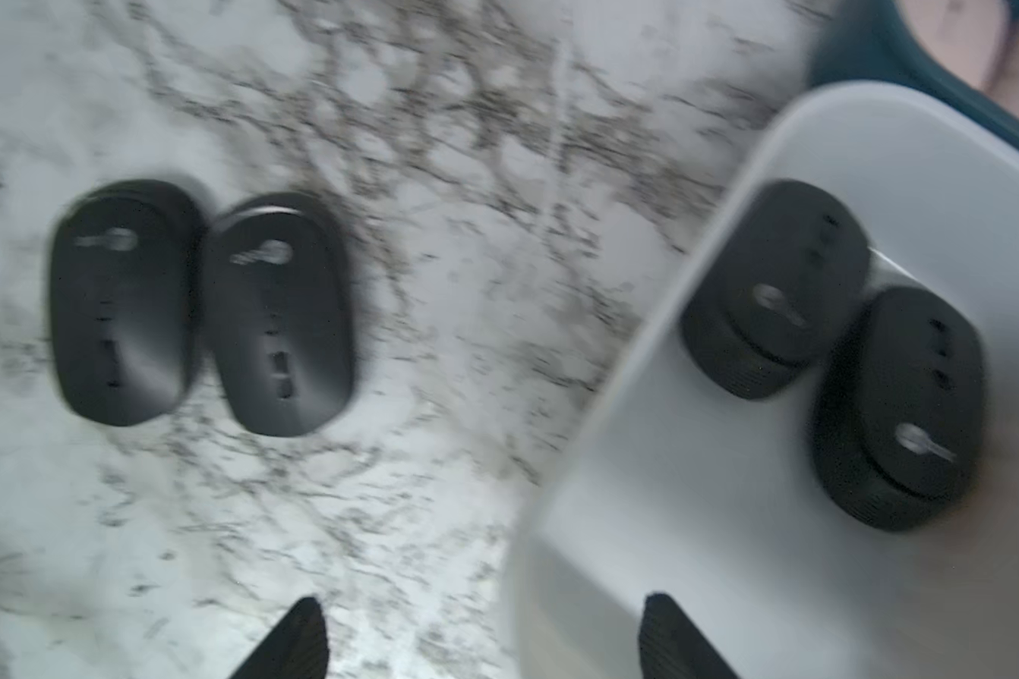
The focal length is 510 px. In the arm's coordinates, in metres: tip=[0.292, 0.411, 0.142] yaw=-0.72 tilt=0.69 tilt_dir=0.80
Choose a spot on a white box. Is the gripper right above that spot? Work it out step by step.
White box: at (883, 128)
Going straight down, the gripper lands at: (480, 543)
Gap right in the picture ≈ 0.150 m
Gap up in the picture ≈ 0.147 m
Picture right, in the arm's axes = (cos(yaw), sin(yaw)) = (cos(-0.72), sin(-0.72)) = (0.752, -0.659)
Picture up, in the arm's axes = (-sin(yaw), cos(yaw)) = (0.659, 0.752)
Move = gap right * picture right + gap up * picture up = 0.150 * (0.752, -0.659) + 0.147 * (0.659, 0.752) = (0.210, 0.012) m
New position = tip + move = (0.292, 0.411) + (0.210, 0.012) = (0.502, 0.423) m
Distance to move = sqrt(0.210^2 + 0.012^2) = 0.210 m
Lined up (within 0.02 m)? 0.210 >= 0.02, so no
